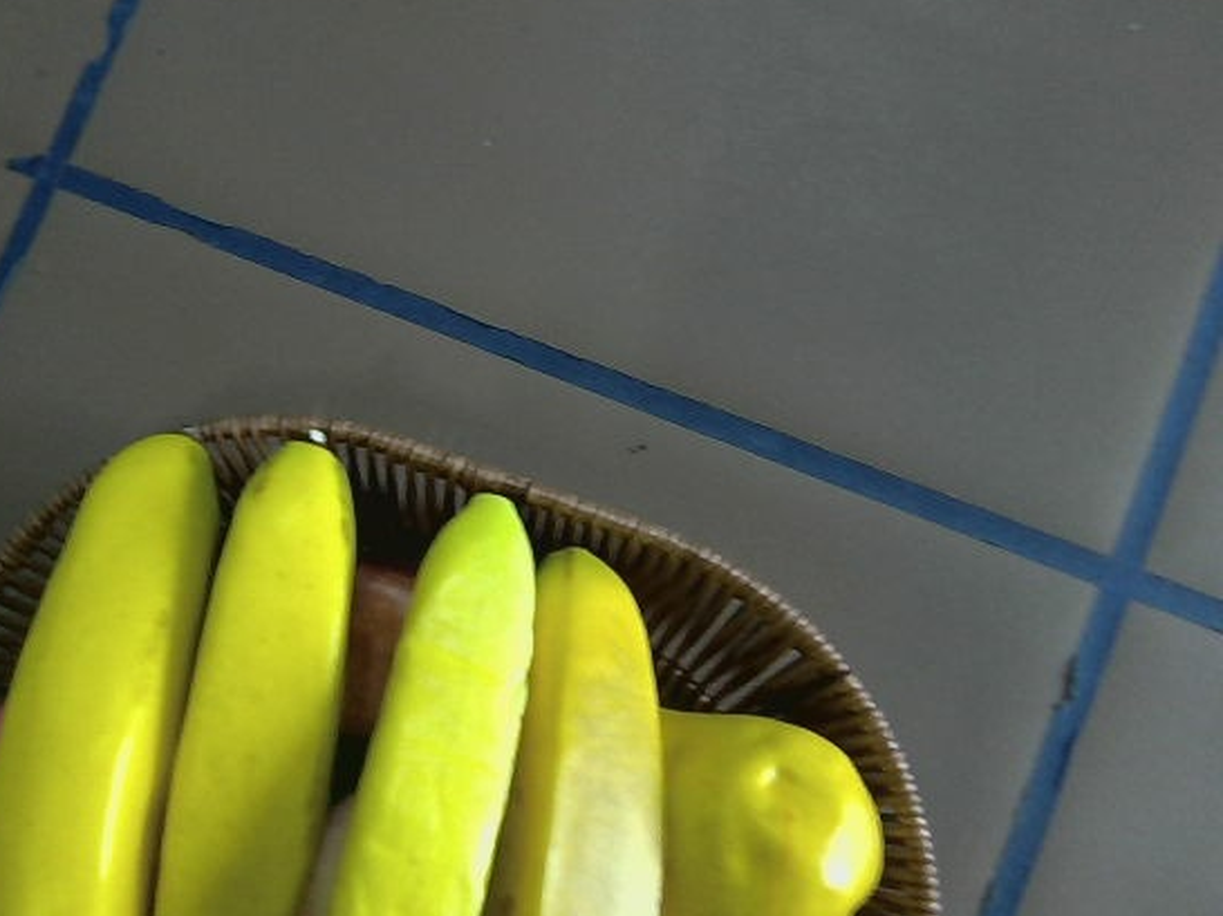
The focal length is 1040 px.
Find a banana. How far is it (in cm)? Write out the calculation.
Pixel: (106, 661)
Opposite edges: (0, 733), (169, 759)
Apparent span = √((169 - 0)² + (759 - 733)²) = 171 px
Actual span ≈ 4.2 cm
Depth = focal length · actual span / apparent span = 1040 · 4.2 / 171 = 25.5 cm
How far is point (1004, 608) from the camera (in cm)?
33.7
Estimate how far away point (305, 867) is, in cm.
23.9
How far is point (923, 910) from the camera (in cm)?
29.0
